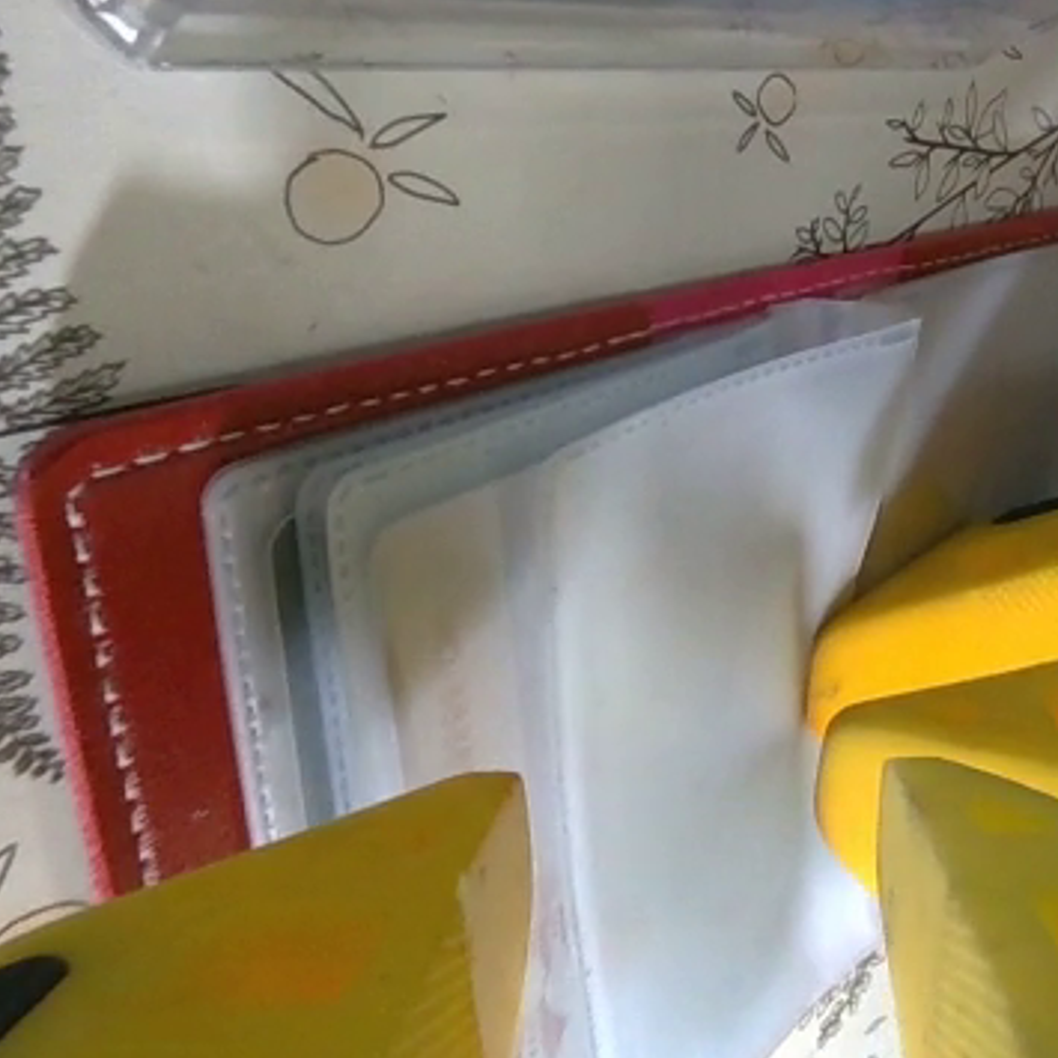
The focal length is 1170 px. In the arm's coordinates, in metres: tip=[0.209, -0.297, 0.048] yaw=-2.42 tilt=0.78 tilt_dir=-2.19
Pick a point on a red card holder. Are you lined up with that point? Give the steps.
Red card holder: at (114, 487)
Going straight down, the gripper lands at: (531, 710)
Gap right in the picture ≈ -0.032 m
Gap up in the picture ≈ 0.031 m
Picture right, in the arm's axes = (cos(yaw), sin(yaw)) = (cos(-2.42), sin(-2.42)) = (-0.751, -0.661)
Picture up, in the arm's axes = (-sin(yaw), cos(yaw)) = (0.661, -0.751)
Move = gap right × picture right + gap up × picture up = -0.032 × (-0.751, -0.661) + 0.031 × (0.661, -0.751) = (0.045, -0.002) m
New position = tip + move = (0.209, -0.297) + (0.045, -0.002) = (0.254, -0.299) m
Length of the move = √(0.045² + (-0.002)²) = 0.045 m
Lined up (within 0.02 m)? 0.045 ≥ 0.02, so no
